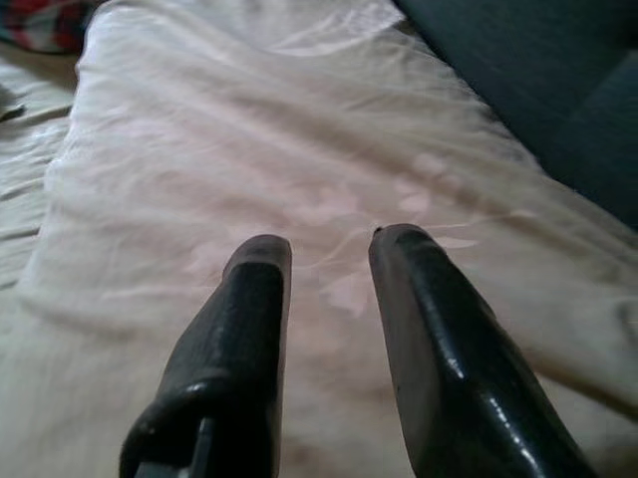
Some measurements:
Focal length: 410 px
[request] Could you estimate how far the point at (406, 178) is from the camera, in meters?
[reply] 0.257 meters
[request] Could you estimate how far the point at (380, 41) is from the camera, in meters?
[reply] 0.352 meters
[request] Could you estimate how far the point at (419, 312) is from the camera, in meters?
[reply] 0.066 meters
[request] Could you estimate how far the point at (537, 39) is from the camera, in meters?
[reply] 0.291 meters
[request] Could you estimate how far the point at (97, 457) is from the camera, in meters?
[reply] 0.153 meters
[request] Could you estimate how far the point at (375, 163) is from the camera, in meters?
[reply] 0.262 meters
